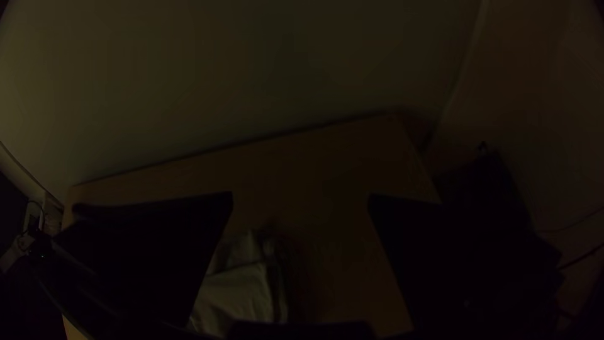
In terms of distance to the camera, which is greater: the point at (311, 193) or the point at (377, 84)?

The point at (377, 84) sits farther back.

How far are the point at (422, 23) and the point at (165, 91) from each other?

Estimated: 22.1 inches.

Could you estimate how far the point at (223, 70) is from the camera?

It's 14.7 inches away.

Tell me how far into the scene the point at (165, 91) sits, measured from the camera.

I'd say 14.5 inches.

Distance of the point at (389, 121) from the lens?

I'd estimate 19.3 inches.

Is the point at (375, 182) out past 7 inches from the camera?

yes

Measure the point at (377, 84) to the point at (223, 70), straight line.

My estimate is 13.5 inches.

